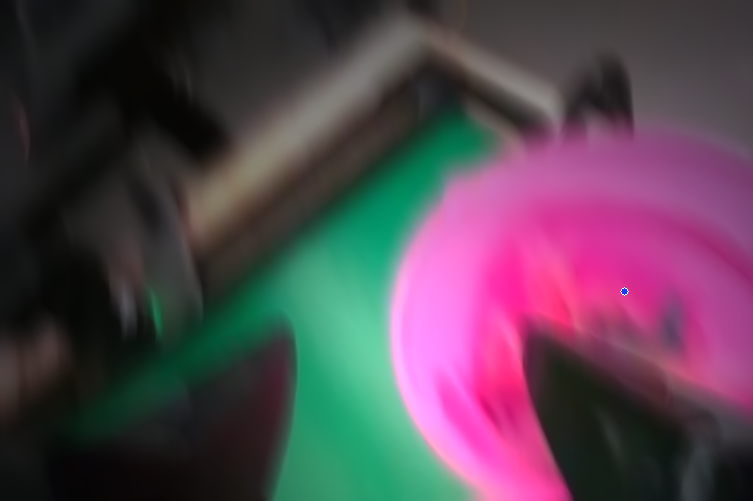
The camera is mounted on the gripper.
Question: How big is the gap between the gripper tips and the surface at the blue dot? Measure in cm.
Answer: 17.1 cm.

